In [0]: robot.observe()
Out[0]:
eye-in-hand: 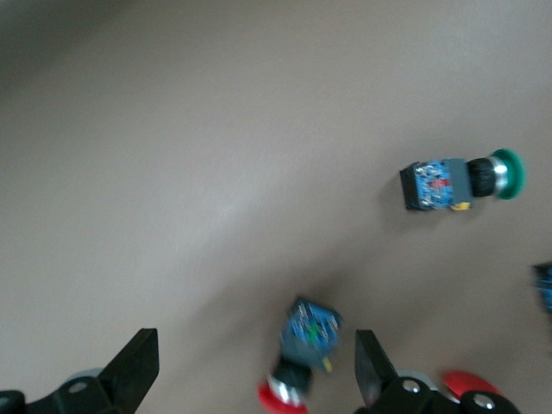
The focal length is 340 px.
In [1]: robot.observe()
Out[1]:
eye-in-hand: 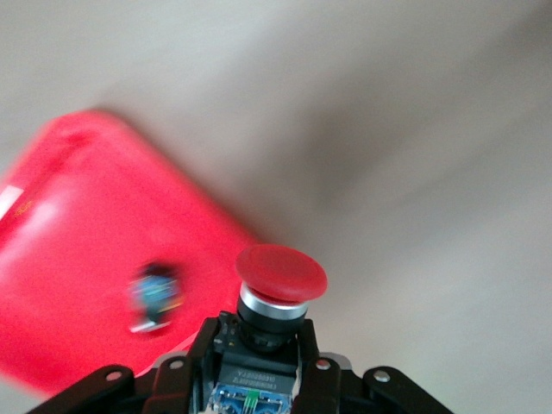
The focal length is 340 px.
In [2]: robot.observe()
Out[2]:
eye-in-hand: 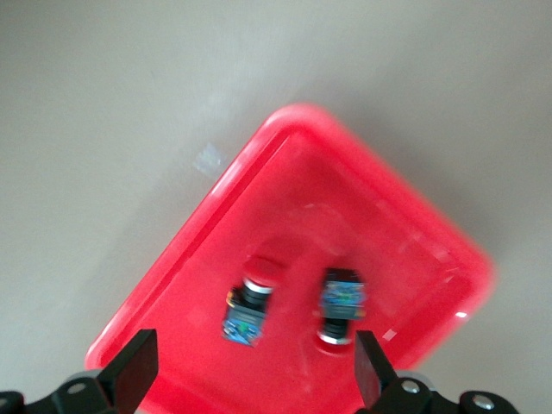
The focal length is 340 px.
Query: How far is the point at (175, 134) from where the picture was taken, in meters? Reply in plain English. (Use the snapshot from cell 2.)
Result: About 0.279 m.
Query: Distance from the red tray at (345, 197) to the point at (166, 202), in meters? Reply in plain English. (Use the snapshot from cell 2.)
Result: ~0.159 m
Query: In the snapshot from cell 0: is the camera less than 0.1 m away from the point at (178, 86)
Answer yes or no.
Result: no
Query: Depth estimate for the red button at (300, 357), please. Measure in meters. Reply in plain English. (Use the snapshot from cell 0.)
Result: Somewhere near 0.236 m.
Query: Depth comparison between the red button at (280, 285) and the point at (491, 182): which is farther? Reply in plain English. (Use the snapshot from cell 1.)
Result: The farther one is the point at (491, 182).
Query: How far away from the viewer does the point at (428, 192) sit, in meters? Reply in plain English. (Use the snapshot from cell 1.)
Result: Maybe 0.314 m.
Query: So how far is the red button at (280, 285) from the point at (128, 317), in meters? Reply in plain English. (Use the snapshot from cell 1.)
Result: The distance is about 0.317 m.
